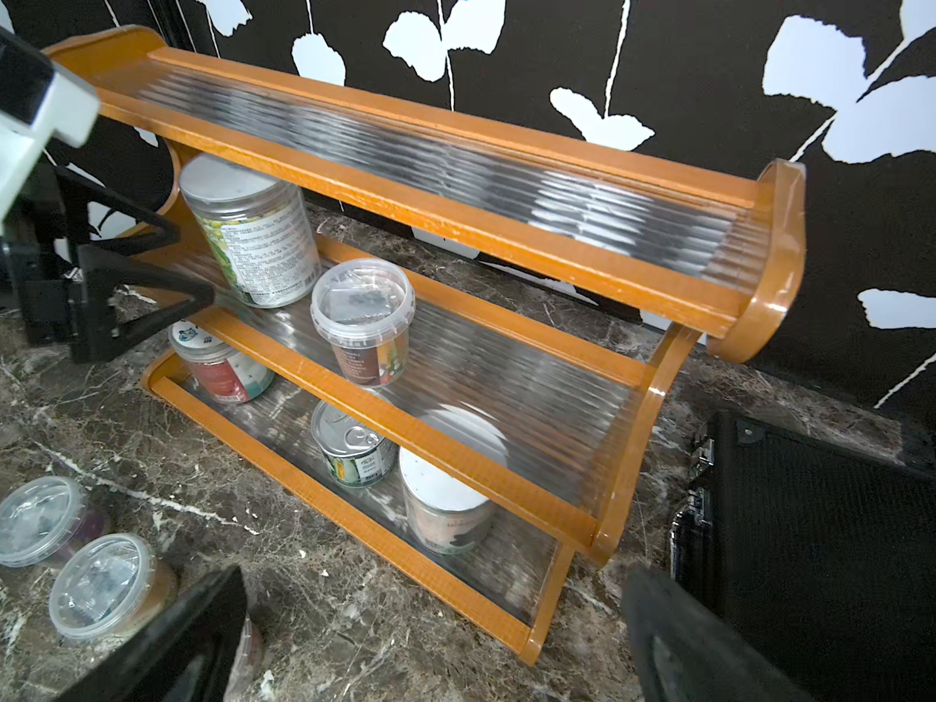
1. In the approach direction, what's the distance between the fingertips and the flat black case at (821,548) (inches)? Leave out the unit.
6.1
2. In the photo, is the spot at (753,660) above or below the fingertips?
below
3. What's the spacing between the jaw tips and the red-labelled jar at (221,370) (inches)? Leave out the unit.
15.1
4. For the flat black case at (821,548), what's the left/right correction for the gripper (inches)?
right 12.2
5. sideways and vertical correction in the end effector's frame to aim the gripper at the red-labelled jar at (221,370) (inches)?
left 8.6; down 4.1
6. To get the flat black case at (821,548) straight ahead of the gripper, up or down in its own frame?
down
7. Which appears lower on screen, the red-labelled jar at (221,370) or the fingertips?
the fingertips
